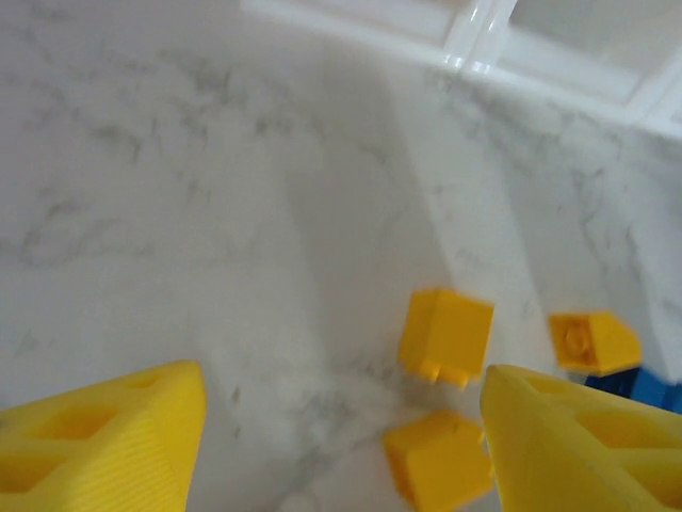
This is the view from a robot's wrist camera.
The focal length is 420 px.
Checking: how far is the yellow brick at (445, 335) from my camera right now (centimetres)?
19.9cm
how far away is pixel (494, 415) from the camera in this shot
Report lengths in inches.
3.5in
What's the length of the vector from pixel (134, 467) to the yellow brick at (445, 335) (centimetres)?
15.7cm
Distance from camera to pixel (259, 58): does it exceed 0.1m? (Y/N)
Y
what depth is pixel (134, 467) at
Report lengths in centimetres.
6.6cm
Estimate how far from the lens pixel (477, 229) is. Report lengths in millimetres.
248mm
